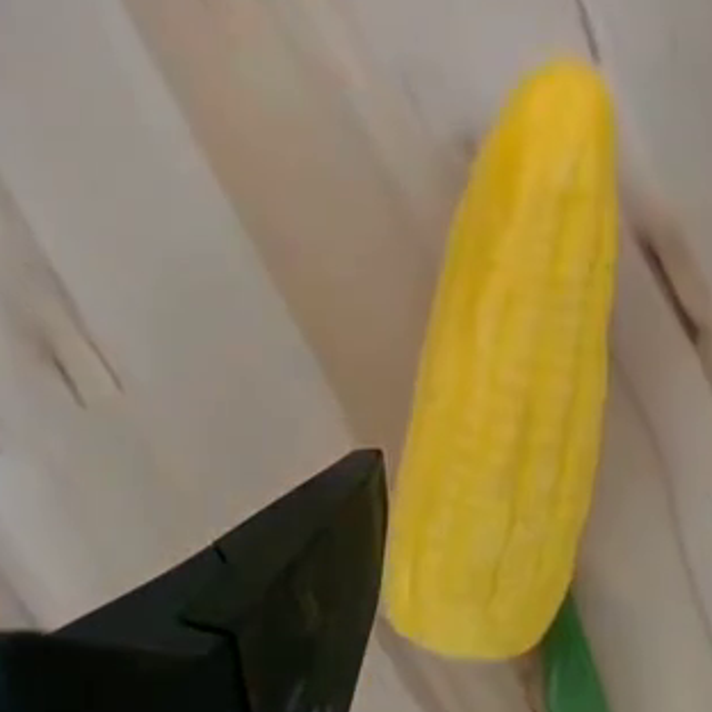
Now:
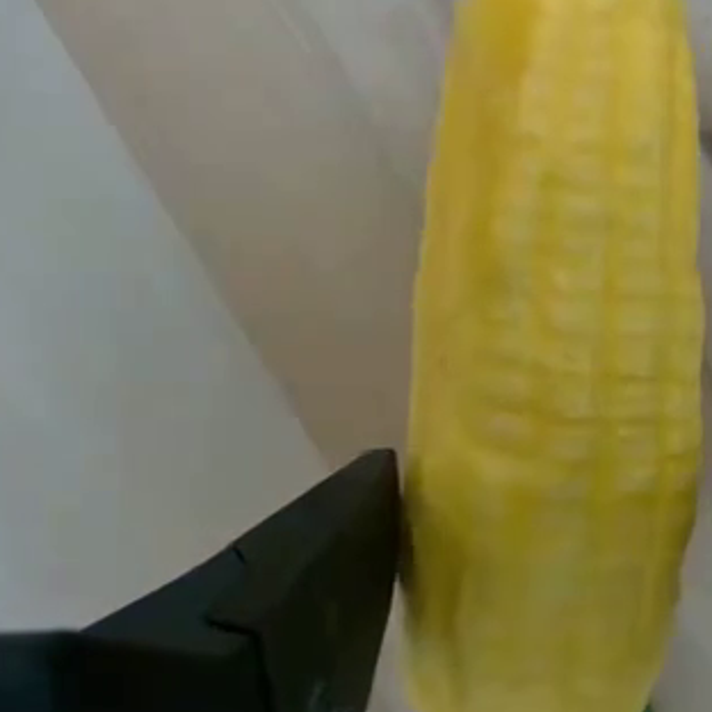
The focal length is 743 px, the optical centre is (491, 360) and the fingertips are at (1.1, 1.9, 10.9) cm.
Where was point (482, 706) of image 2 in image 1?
[431, 614]
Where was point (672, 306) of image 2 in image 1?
[583, 378]
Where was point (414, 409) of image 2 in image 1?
[411, 429]
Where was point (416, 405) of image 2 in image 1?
[413, 426]
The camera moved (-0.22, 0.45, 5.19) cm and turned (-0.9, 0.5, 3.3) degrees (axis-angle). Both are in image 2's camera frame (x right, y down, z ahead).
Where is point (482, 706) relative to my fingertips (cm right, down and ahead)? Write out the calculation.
Match in image 1: (431, 614)
Lens distortion: small
Without the rotation = (431, 614) rotated by (0.9, -0.5, -3.3) degrees = (439, 604)
Parallax in y = 604 − 706 = -102 px
Pixels from centre = 604 − 360 = 244 px
Depth = (focal length × move down − pixels from centre × move ahead) / parallax = (743 × 0.45 − 244 × 5.19) / (-102) = (334.35 − 1266.36) / (-102) = -932.01 / (-102) = 9.1 cm
Right of the camera = (x − centre x) × depth / focal length = (482 − 491) × 9.1 / 743 = -0.1 cm
Down from the camera = (y − centre y) × depth / focal length = (706 − 360) × 9.1 / 743 = 4.2 cm
Offset = (right, down, depth) − fingertips = (-0.1, 4.2, 9.1) − (1.1, 1.9, 10.9) = (-1.2, 2.3, -1.8) cm
Between the fingers? maybe
